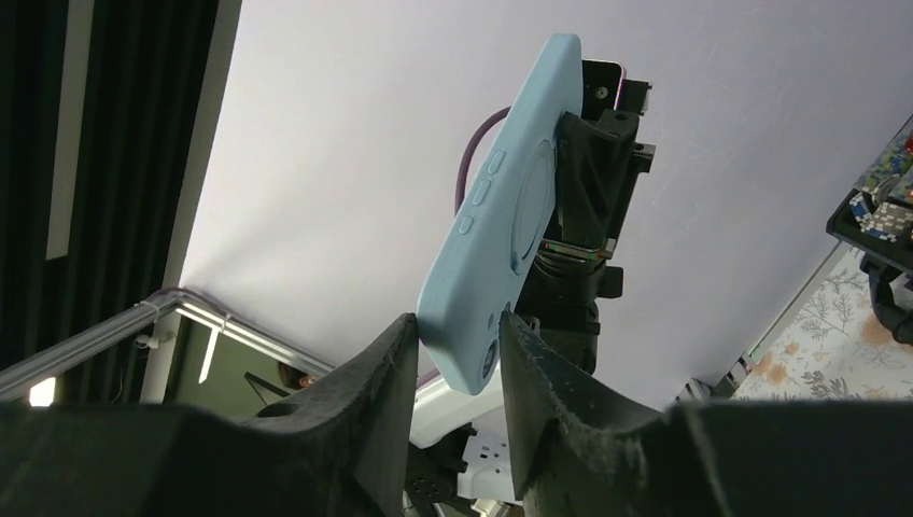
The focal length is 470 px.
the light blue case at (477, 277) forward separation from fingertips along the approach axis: 1.1 cm
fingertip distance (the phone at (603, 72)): 24.8 cm
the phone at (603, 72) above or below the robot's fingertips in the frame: above
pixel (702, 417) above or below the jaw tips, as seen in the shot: below
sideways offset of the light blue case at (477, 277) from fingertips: right 0.6 cm
